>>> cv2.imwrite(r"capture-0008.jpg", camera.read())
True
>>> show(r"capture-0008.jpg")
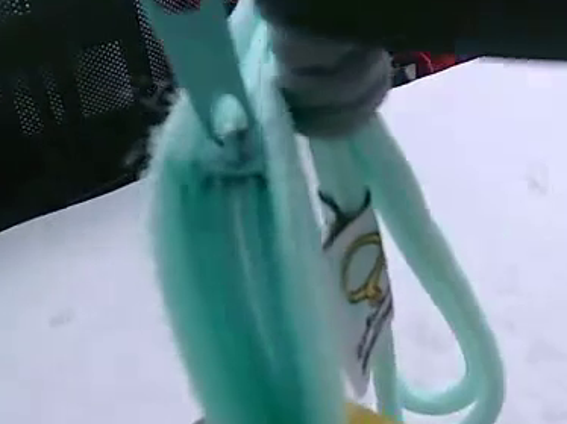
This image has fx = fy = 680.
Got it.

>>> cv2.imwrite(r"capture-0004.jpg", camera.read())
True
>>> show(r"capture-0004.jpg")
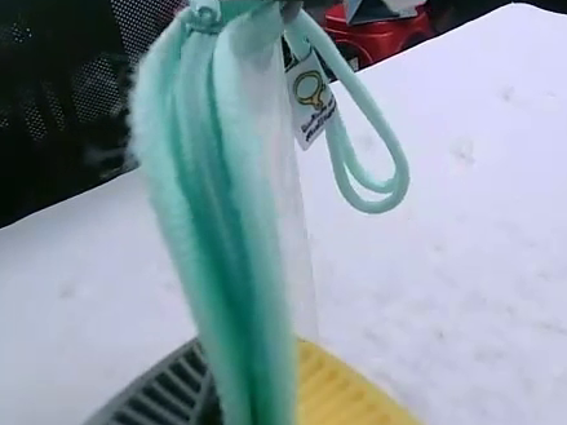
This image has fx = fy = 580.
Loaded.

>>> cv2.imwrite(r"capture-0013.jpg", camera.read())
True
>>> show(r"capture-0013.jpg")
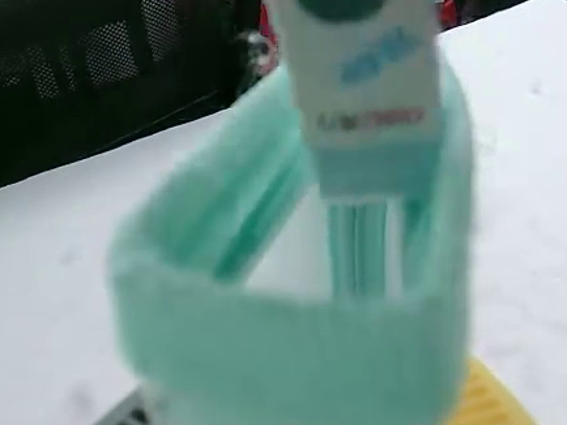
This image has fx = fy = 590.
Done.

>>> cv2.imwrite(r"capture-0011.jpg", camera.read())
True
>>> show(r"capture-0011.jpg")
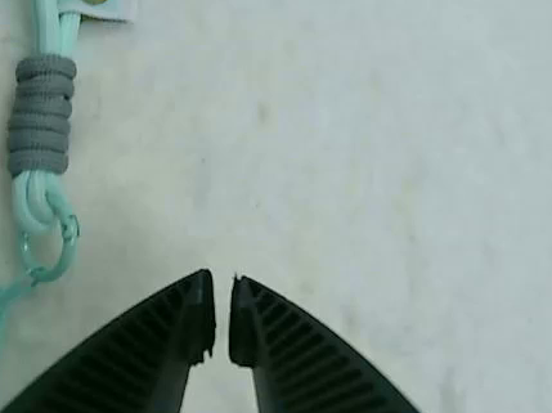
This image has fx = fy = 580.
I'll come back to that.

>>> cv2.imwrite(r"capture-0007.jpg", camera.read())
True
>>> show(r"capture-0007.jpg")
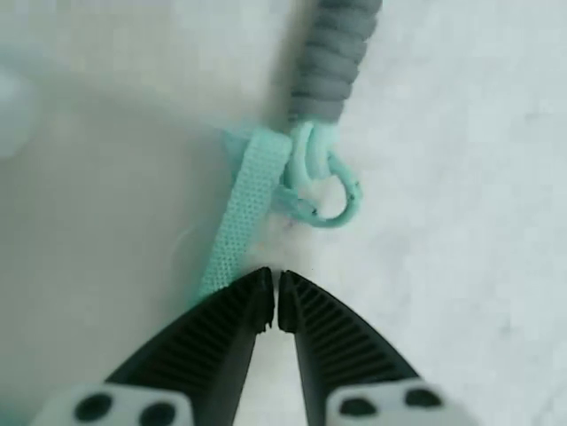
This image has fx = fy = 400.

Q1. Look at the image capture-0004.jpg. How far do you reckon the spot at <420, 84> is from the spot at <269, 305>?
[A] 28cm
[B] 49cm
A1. [B] 49cm

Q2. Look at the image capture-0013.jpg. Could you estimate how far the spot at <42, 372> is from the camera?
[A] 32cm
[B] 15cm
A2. [A] 32cm

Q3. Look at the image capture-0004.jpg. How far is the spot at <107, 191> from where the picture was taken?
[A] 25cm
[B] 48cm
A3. [B] 48cm

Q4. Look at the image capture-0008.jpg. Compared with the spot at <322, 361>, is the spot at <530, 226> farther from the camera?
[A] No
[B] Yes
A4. [B] Yes

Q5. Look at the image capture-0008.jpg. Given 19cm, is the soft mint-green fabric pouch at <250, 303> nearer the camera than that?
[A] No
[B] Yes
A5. [B] Yes

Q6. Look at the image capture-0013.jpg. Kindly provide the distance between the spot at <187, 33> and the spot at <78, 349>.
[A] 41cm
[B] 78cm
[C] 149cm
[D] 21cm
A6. [A] 41cm

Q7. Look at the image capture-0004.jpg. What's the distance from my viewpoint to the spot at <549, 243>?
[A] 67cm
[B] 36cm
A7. [B] 36cm

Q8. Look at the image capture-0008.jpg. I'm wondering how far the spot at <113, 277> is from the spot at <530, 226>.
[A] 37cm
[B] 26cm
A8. [B] 26cm

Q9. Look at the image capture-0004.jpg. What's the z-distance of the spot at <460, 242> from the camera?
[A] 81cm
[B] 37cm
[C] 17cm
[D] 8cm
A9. [B] 37cm

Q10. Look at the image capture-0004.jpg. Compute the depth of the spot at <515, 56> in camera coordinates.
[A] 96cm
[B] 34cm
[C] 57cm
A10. [C] 57cm

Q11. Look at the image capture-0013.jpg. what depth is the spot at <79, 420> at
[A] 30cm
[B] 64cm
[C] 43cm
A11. [A] 30cm

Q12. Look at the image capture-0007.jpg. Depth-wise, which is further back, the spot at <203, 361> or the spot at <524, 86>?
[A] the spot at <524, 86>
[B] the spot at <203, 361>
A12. [A] the spot at <524, 86>

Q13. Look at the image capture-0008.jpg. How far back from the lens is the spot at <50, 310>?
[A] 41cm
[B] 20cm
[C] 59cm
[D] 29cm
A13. [A] 41cm

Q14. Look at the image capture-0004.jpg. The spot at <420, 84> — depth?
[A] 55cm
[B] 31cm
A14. [A] 55cm

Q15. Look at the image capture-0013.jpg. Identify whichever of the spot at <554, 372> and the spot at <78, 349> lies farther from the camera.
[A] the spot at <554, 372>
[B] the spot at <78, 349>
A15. [B] the spot at <78, 349>

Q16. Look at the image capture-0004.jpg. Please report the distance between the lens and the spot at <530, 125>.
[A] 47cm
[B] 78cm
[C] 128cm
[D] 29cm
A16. [A] 47cm

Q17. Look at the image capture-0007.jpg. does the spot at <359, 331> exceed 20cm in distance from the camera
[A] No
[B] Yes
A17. [A] No

